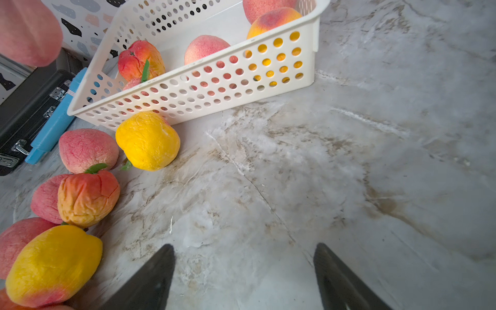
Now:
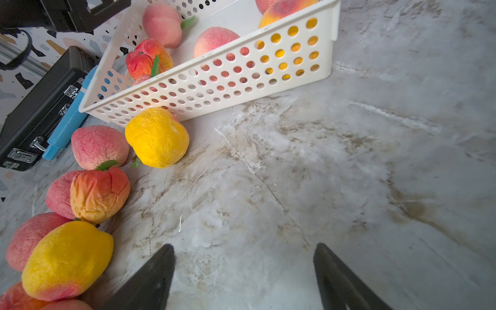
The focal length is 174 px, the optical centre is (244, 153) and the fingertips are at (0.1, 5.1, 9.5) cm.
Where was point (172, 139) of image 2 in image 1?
[164, 142]
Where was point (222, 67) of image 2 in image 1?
[212, 73]
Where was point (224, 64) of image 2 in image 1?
[215, 71]
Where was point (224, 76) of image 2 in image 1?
[214, 82]
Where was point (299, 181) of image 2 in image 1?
[285, 181]
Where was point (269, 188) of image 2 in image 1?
[258, 189]
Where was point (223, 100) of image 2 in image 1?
[214, 105]
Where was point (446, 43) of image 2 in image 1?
[414, 57]
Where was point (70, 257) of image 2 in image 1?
[58, 262]
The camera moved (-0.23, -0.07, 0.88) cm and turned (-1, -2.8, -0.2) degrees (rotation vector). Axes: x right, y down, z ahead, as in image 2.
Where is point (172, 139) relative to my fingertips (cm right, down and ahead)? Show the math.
In image 1: (164, 142)
Lens distortion: small
With the camera's turn undone = (164, 142) rotated by (1, 2.8, 0.2) degrees = (174, 139)
Disparity in x = 174 - 172 = 2 px, too small to triangulate
Estimated depth ≈ 20.5 cm
Right of the camera = (x - centre x) · depth / focal length = (172 - 244) · 20.5 / 174 = -8.5 cm
Down from the camera = (y - centre y) · depth / focal length = (139 - 153) · 20.5 / 174 = -1.6 cm
Offset = (right, down, depth) - fingertips = (-8.5, -1.6, 20.5) - (0.1, 5.1, 9.5) = (-8.6, -6.7, 11.0) cm
Would closing now pinch that exact spot? no
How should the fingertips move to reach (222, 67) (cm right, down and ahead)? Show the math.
In image 1: (212, 73)
Lens distortion: small
With the camera's turn undone = (212, 73) rotated by (1, 2.8, 0.2) degrees = (221, 70)
Disparity in y = 70 - 67 = 3 px, too small to triangulate
Estimated depth ≈ 17.5 cm
Right of the camera ≈ -2.2 cm
Down from the camera ≈ -8.1 cm
Offset = (right, down, depth) - fingertips = (-2.2, -8.1, 17.5) - (0.1, 5.1, 9.5) = (-2.3, -13.2, 8.0) cm
Would closing now pinch that exact spot? no
